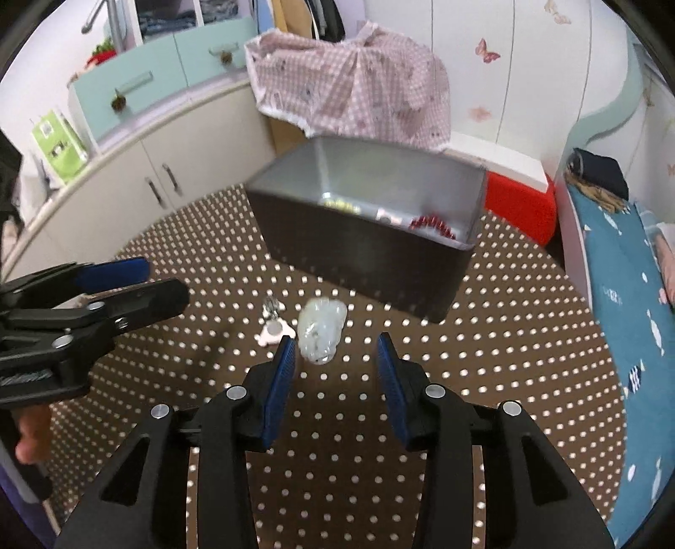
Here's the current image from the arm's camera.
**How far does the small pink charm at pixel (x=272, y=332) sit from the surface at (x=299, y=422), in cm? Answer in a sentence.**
The actual distance between the surface at (x=299, y=422) and the small pink charm at pixel (x=272, y=332) is close to 5.9 centimeters.

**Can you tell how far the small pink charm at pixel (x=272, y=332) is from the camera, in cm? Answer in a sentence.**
Seen from the camera, the small pink charm at pixel (x=272, y=332) lies at a depth of 16.0 centimeters.

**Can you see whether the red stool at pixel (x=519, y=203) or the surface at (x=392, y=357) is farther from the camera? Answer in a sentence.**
Comparing how far the red stool at pixel (x=519, y=203) and the surface at (x=392, y=357) are from the camera, the farther is the red stool at pixel (x=519, y=203).

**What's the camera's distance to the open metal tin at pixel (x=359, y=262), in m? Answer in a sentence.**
Along the camera's viewing axis, the open metal tin at pixel (x=359, y=262) is 0.152 meters out.

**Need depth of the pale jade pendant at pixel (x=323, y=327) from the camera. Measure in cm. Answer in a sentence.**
The range from the camera to the pale jade pendant at pixel (x=323, y=327) is 15.6 centimeters.

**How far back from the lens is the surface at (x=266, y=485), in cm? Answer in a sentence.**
From the lens, the surface at (x=266, y=485) is about 10.7 centimeters away.

